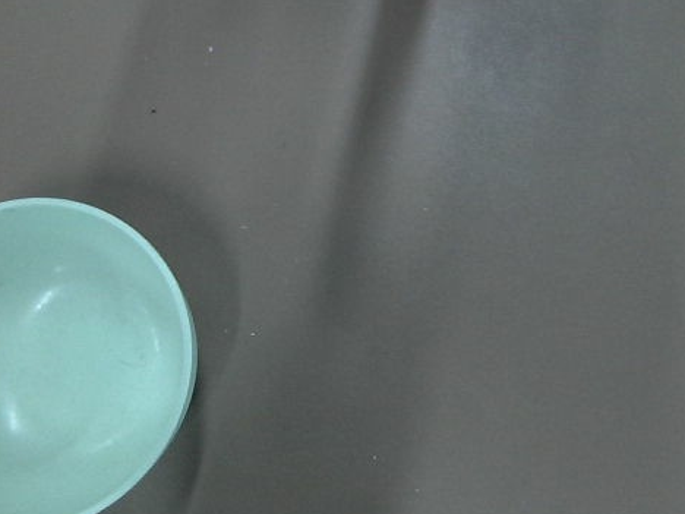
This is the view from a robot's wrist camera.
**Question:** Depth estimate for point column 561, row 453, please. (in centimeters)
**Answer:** 29.4

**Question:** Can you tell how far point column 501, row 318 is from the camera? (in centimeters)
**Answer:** 30.8

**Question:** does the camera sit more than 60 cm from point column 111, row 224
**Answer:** No.

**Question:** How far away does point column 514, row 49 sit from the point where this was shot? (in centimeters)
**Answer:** 33.1

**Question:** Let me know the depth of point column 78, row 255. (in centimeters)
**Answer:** 32.3

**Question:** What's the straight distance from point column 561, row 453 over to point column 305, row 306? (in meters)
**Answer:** 0.134

